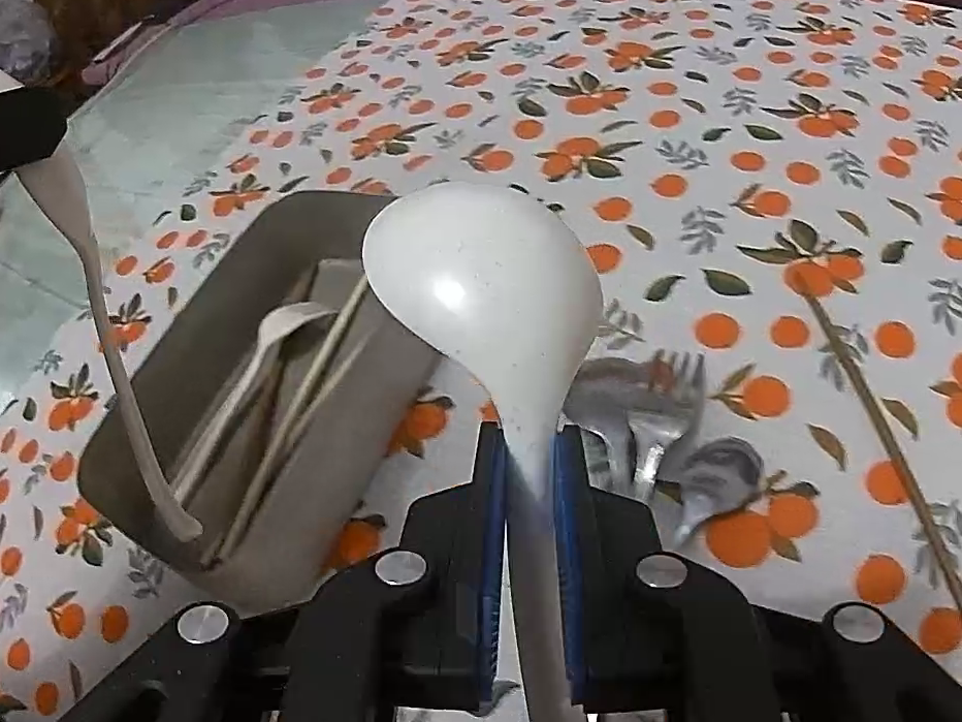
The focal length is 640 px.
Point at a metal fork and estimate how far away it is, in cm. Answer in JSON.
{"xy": [667, 410], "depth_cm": 25.8}
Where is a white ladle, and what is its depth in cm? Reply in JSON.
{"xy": [478, 270], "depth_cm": 12.6}
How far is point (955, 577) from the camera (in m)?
0.185
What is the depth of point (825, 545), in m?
0.211
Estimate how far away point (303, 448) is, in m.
0.228
